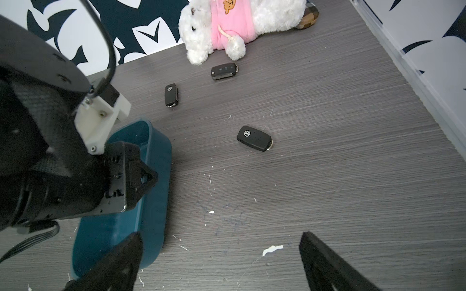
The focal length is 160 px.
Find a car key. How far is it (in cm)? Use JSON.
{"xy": [251, 136], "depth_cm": 31.6}
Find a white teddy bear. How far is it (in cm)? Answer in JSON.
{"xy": [219, 24], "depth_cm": 39.8}
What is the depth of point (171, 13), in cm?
50.2
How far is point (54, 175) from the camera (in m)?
0.121
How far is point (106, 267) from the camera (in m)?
0.068
